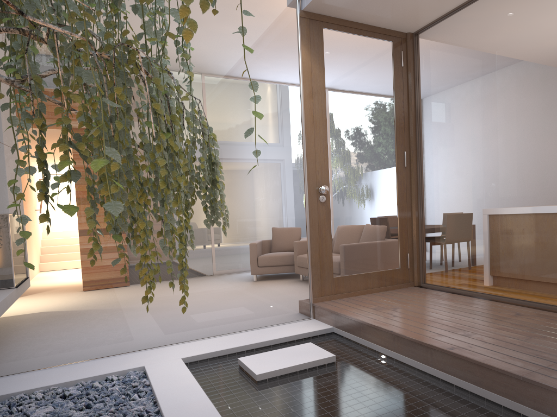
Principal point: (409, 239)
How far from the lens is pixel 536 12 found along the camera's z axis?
10.6ft

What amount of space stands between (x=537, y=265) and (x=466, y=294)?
91 cm

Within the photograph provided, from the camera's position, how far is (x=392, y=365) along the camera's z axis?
9.25 feet

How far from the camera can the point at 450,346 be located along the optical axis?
2.52 m

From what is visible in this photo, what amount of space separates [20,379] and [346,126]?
2.87m

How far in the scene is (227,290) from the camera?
3.54 m

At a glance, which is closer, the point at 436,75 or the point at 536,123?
the point at 536,123

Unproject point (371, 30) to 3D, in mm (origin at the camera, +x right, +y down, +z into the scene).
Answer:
(-360, -1906, 4169)

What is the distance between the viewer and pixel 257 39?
142 inches

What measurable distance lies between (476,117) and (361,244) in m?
1.50

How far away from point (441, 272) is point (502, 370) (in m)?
2.18

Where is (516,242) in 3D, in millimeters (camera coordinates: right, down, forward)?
(838, 23, 3508)

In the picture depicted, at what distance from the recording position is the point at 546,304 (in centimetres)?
331

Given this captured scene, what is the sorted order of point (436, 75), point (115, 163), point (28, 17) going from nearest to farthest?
point (28, 17) → point (115, 163) → point (436, 75)

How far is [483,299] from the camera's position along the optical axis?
3853mm

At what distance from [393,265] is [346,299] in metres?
0.63

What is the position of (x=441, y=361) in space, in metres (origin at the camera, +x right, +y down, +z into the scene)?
(0.20, 0.67, 2.52)

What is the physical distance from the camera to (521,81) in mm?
3374

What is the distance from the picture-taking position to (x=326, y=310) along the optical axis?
12.2ft

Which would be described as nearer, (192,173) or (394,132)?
(192,173)

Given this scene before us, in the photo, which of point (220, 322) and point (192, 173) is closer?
point (192, 173)

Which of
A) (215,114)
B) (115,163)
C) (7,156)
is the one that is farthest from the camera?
(215,114)

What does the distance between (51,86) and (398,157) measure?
2.64 m
